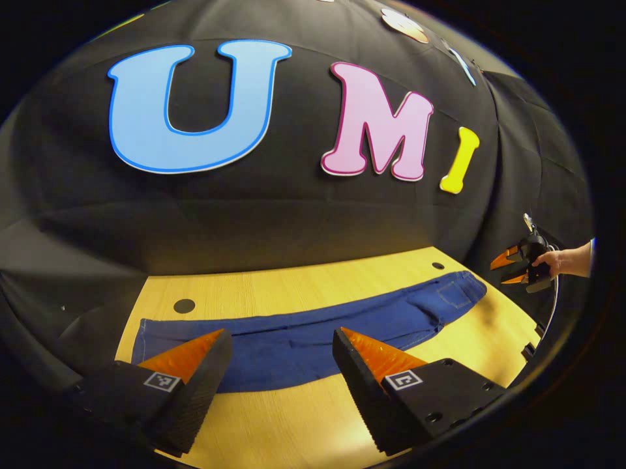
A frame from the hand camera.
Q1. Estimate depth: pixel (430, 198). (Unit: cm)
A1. I'd say 57.8 centimeters.

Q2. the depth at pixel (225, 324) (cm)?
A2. 34.5 centimeters.

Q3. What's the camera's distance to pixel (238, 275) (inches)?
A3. About 19.4 inches.

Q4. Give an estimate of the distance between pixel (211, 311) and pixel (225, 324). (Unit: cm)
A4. About 5.6 centimeters.

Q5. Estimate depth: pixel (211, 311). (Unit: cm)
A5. It's about 37.6 centimeters away.

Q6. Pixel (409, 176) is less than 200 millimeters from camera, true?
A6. no

